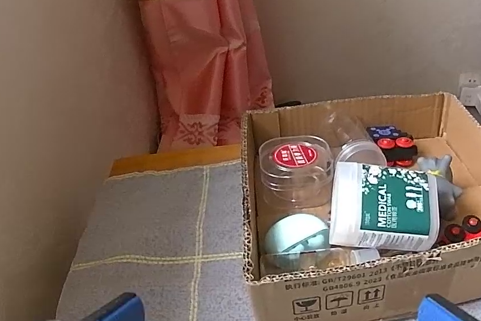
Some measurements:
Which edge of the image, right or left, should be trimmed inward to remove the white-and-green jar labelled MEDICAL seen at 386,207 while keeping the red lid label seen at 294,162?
right
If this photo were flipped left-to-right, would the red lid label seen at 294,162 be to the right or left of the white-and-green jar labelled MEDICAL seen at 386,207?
right
